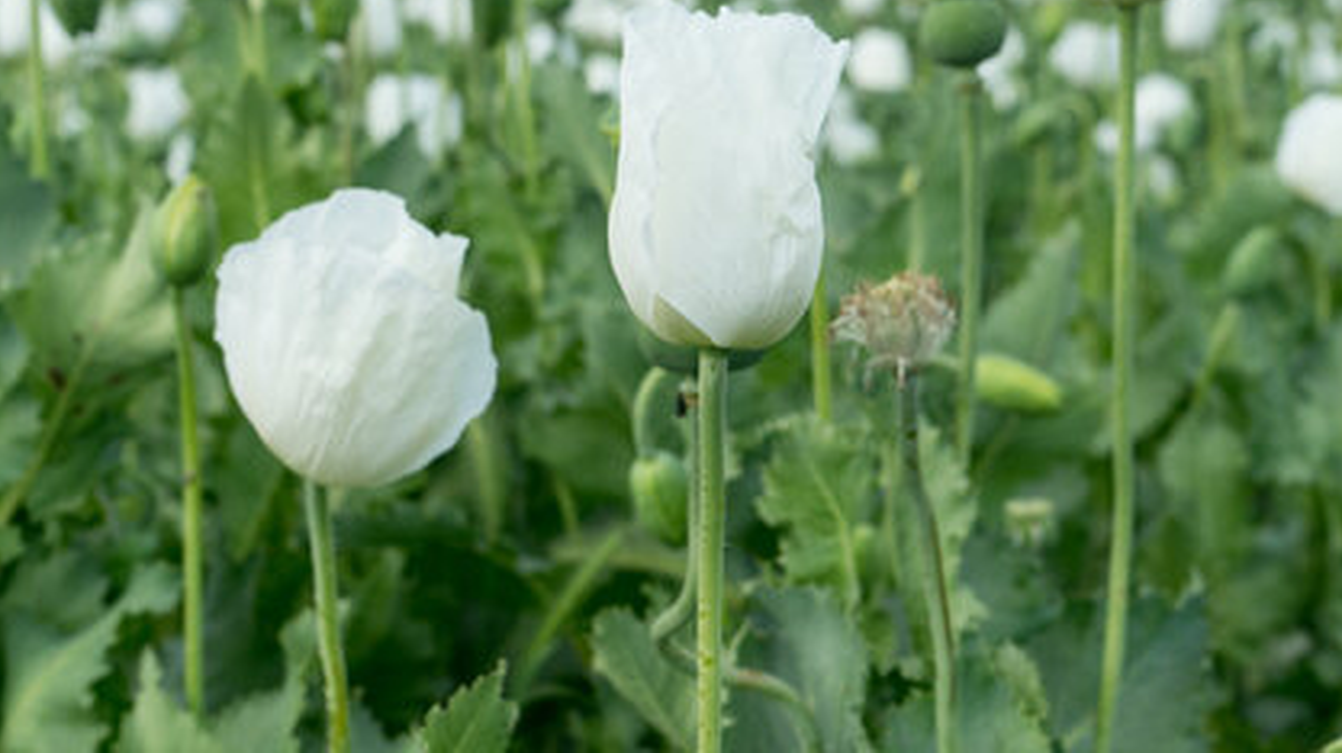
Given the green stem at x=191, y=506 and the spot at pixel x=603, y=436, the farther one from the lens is the spot at pixel x=603, y=436.
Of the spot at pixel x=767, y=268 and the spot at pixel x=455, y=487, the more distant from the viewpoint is the spot at pixel x=455, y=487.
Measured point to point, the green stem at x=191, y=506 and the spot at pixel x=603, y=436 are 20 cm apart.
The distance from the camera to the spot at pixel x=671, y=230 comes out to 56 cm.
